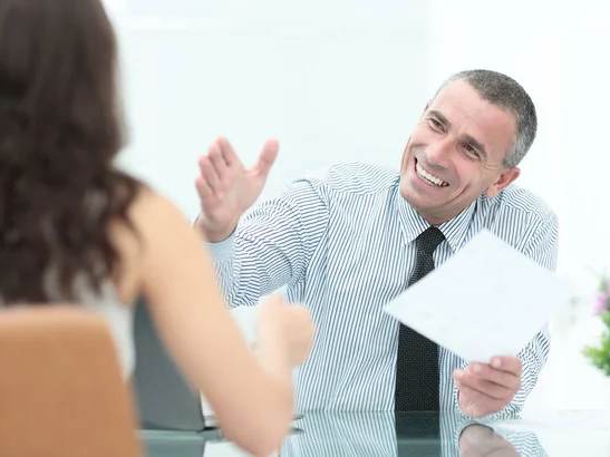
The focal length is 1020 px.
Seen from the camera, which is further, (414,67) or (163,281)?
(414,67)

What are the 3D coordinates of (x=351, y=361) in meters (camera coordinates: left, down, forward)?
(-0.11, 0.33, 2.51)

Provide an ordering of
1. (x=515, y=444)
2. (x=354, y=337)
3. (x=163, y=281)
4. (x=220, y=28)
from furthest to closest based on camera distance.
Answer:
(x=220, y=28), (x=354, y=337), (x=515, y=444), (x=163, y=281)

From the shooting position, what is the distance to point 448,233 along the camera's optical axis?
257cm

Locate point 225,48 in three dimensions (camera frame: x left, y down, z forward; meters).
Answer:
(0.35, -0.79, 4.49)

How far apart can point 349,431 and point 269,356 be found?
2.86 ft

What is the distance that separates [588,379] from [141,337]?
401 cm

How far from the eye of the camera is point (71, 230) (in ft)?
3.20

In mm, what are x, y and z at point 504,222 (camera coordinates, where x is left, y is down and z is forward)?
(-517, -16, 2648)

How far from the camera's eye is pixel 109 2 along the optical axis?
14.7 ft

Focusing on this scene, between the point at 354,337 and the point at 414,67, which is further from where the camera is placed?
the point at 414,67

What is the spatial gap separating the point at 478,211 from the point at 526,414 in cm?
56

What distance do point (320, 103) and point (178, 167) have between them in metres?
0.69

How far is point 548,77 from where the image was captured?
4.67 m

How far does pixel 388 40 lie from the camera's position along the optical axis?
4571mm

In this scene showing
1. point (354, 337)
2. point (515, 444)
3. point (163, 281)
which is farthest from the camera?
point (354, 337)

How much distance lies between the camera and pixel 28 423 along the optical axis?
2.67 feet

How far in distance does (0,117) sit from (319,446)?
97 cm

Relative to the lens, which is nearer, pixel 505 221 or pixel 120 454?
pixel 120 454

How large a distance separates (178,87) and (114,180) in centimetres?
351

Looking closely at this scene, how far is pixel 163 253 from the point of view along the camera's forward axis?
104cm

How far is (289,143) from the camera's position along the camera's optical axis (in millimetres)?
4505

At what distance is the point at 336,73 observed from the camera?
14.9 ft
